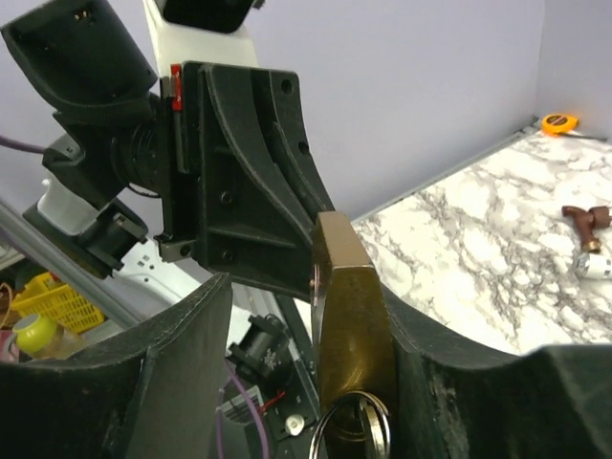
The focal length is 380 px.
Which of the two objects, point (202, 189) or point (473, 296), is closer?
point (202, 189)

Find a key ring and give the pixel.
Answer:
[353,425]

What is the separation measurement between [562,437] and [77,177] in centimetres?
29.7

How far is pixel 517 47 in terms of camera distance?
2.532ft

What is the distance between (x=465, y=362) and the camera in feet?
0.201

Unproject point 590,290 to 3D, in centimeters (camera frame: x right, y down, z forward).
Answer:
(42.9, 8.9, 56.5)

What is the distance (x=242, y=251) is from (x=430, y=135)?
2.406ft

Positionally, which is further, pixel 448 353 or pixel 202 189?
pixel 202 189

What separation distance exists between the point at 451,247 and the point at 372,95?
0.324m

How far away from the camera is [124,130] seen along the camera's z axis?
0.766 feet

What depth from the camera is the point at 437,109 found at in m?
0.787

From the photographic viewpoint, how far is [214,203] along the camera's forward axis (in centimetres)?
17.8

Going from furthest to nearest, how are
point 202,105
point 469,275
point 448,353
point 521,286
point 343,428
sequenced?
1. point 469,275
2. point 521,286
3. point 202,105
4. point 343,428
5. point 448,353

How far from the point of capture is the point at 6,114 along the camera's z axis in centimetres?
51.7

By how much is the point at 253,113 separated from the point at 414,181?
2.509 ft

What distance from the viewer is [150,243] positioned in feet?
1.645

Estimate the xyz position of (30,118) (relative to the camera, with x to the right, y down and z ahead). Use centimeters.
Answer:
(-40.0, -16.3, 53.3)

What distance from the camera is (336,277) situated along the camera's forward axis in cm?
9.1
